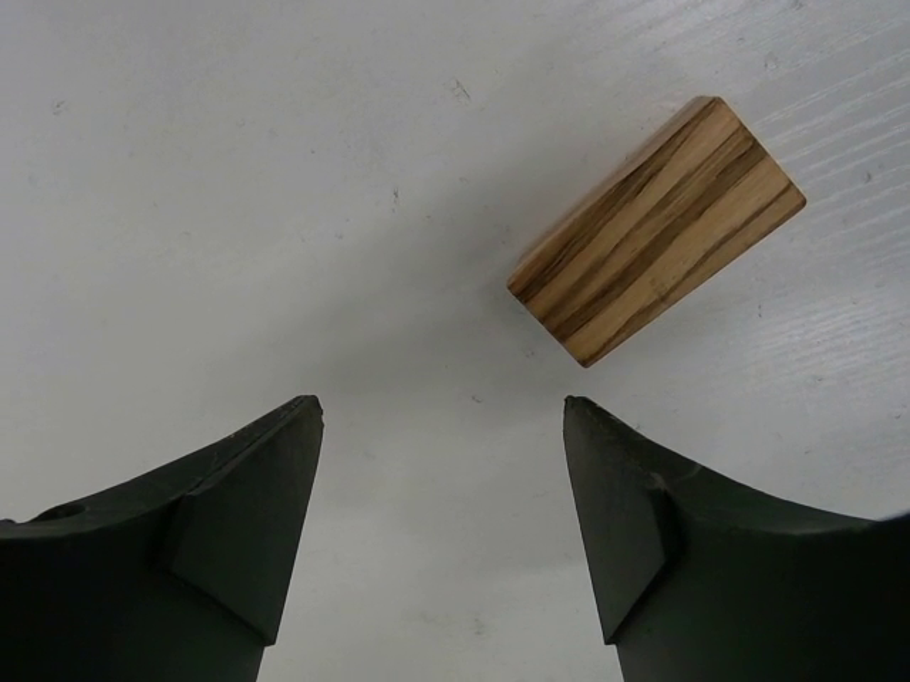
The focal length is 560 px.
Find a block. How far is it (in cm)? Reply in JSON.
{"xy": [703, 192], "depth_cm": 11.4}
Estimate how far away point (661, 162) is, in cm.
11.3
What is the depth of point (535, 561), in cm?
20.2
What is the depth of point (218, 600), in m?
0.090
